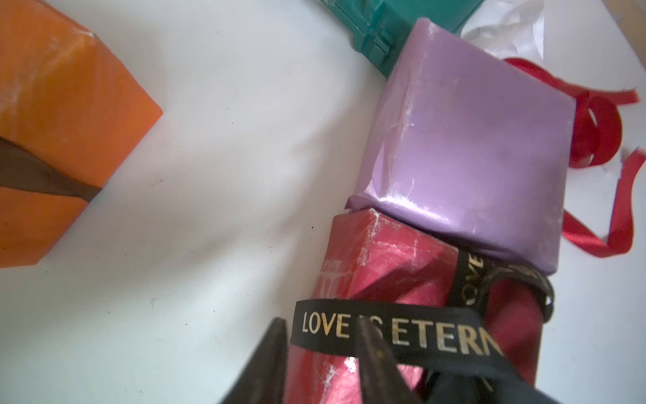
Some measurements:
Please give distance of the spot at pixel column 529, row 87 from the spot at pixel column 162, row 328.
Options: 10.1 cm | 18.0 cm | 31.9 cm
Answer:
31.9 cm
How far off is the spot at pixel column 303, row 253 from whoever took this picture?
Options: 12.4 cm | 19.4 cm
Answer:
19.4 cm
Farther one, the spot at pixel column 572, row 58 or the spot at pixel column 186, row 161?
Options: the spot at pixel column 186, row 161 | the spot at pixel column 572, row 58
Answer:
the spot at pixel column 572, row 58
